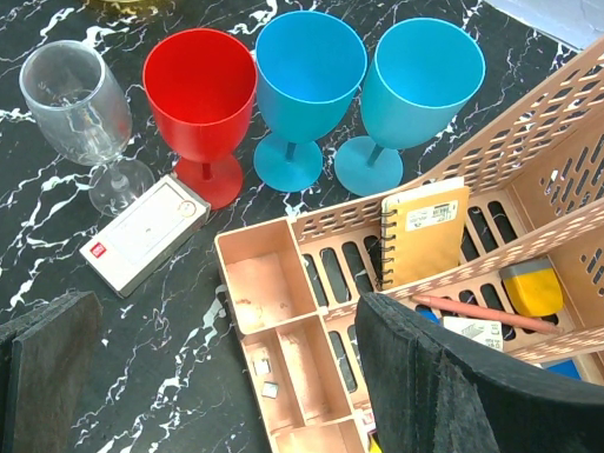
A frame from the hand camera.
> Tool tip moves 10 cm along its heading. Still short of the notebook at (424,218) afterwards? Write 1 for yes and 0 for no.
1
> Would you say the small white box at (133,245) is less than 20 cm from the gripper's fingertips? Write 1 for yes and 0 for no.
0
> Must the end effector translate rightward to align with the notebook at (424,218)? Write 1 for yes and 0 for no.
1
